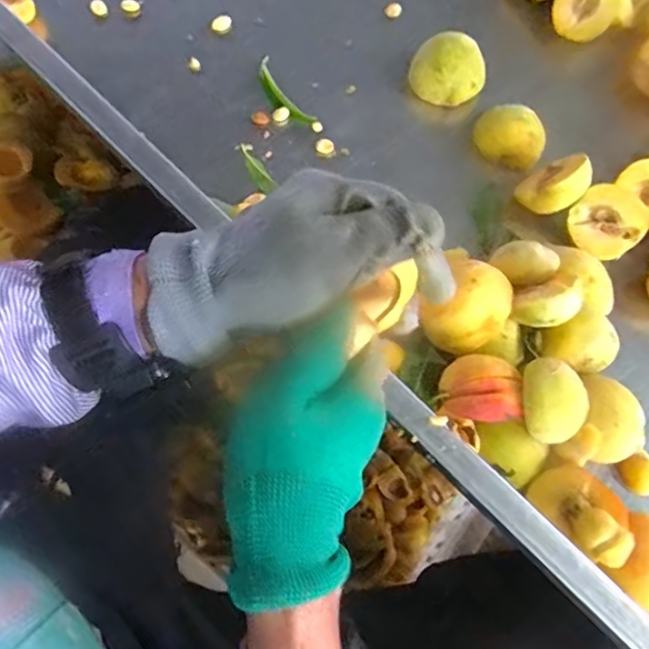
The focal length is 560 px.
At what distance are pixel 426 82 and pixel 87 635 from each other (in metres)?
0.48

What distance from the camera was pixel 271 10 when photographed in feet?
1.75

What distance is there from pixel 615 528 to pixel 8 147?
62.1 centimetres

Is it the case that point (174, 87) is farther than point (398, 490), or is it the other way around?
point (398, 490)

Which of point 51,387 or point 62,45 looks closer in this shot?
point 51,387

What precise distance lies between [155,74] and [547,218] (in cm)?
37.0

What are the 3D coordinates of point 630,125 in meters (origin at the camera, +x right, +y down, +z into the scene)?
(0.300, -0.195, 0.546)

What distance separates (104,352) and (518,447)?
27.3 cm

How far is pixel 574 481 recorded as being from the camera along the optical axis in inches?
14.57

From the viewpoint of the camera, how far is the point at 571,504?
14.37 inches

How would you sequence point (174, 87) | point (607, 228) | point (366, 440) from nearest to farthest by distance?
point (366, 440) → point (607, 228) → point (174, 87)

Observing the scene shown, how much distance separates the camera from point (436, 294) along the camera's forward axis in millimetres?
288

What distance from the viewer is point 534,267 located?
411mm

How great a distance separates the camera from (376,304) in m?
0.28

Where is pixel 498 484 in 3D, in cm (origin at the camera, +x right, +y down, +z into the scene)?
(10.6, 9.7, 34.0)

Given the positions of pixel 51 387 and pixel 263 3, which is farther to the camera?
pixel 263 3

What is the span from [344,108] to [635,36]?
0.31m

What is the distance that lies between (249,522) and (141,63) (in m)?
0.45

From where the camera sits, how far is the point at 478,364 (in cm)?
37.5

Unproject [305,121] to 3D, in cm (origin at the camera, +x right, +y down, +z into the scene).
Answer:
(-1.7, -18.0, 49.4)

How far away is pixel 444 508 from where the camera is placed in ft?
2.04

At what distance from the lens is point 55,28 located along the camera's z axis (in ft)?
1.68

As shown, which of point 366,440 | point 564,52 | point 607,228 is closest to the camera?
point 366,440
